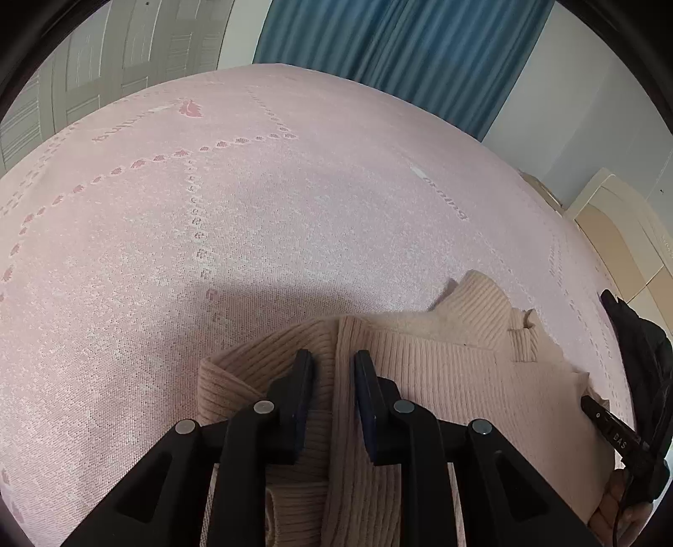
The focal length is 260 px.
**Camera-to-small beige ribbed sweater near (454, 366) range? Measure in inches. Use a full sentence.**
The range from the camera to the small beige ribbed sweater near (454, 366) is 5.8 inches.

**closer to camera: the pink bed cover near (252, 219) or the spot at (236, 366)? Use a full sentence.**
Comparing how far the pink bed cover near (252, 219) and the spot at (236, 366) are from the camera, the nearer is the spot at (236, 366).

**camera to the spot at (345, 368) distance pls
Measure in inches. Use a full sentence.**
The spot at (345, 368) lies at roughly 4.6 inches from the camera.

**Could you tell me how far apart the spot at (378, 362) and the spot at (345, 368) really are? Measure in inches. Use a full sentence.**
distance from the spot at (378, 362) to the spot at (345, 368) is roughly 0.9 inches

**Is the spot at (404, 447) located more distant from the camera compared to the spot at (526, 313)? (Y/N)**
N

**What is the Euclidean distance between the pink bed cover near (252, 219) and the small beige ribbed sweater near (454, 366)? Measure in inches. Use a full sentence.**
The segment joining the pink bed cover near (252, 219) and the small beige ribbed sweater near (454, 366) has a length of 6.9 inches.

